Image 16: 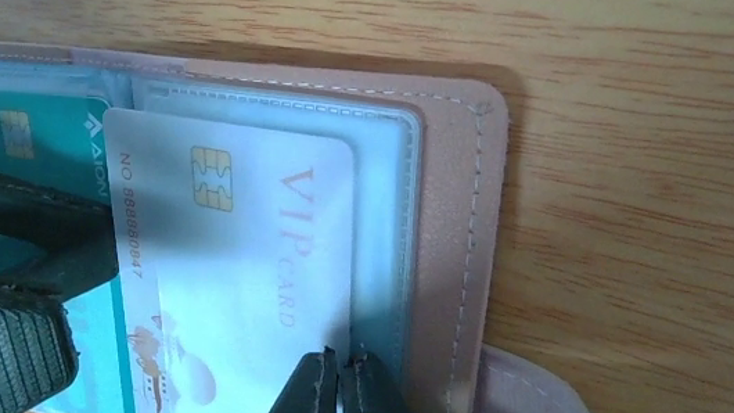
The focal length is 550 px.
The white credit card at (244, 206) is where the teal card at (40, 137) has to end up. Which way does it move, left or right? Right
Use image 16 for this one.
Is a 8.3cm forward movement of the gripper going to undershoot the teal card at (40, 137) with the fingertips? No
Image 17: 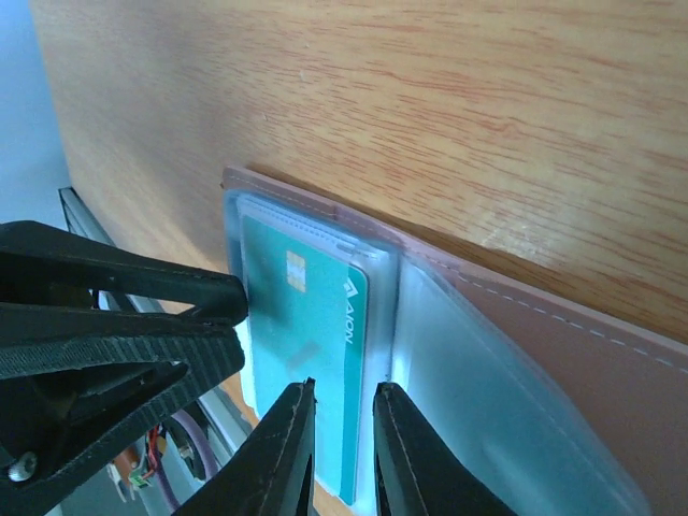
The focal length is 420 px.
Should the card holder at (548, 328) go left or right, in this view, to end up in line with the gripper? Left
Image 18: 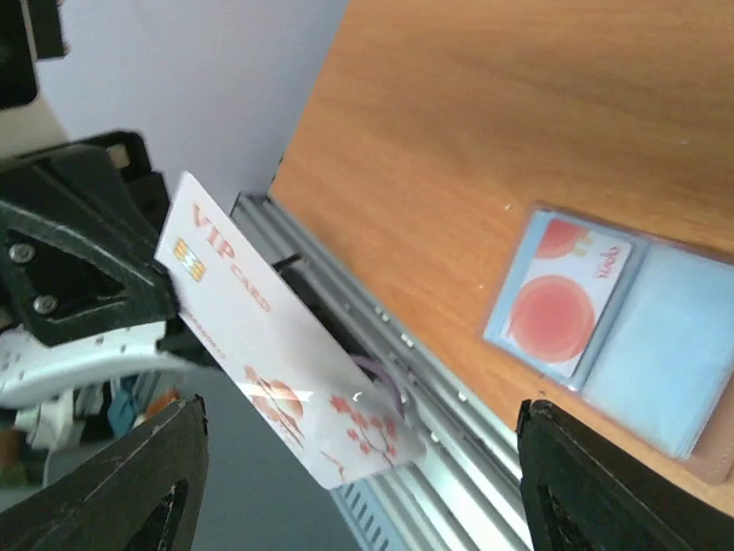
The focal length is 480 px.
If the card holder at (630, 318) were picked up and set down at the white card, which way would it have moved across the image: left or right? Left
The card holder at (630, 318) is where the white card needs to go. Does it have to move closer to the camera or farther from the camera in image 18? Farther
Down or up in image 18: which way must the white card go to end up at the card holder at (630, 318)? Up
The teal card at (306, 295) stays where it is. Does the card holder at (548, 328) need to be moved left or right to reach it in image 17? Left
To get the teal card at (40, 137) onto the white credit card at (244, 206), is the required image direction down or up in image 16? Down
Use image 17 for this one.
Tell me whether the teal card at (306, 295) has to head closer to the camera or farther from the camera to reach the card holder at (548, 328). Closer
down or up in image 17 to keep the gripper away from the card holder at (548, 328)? Down
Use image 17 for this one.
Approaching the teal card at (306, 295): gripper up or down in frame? Up
